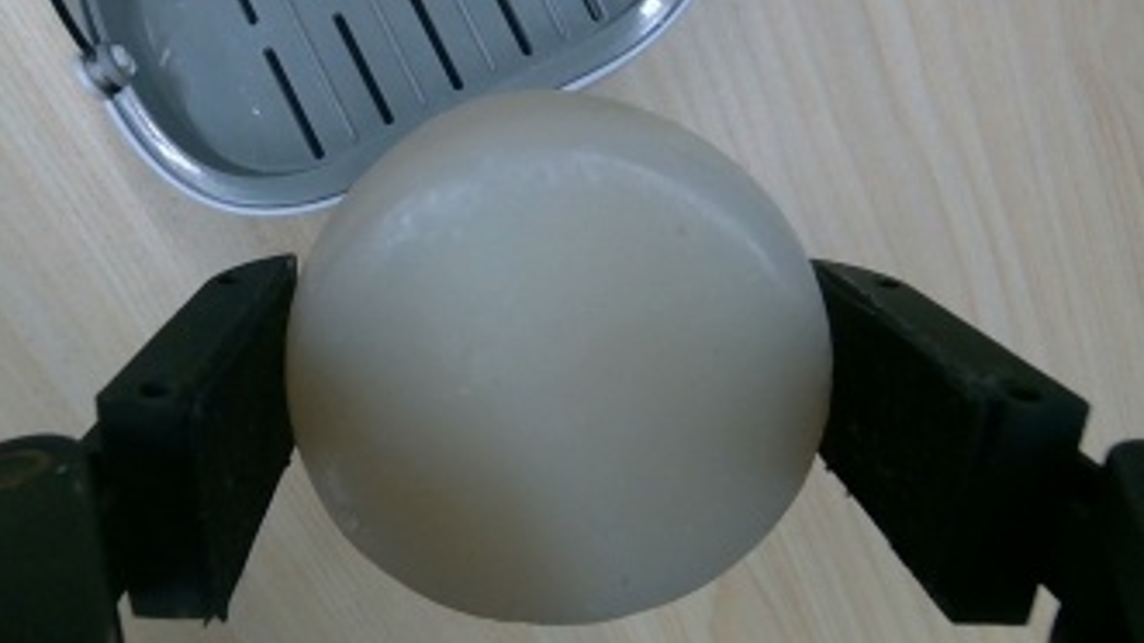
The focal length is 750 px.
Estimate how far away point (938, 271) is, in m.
0.232
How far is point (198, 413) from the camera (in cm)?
6.5
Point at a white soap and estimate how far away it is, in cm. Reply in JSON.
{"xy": [558, 368], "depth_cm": 7.5}
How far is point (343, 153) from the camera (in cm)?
19.4
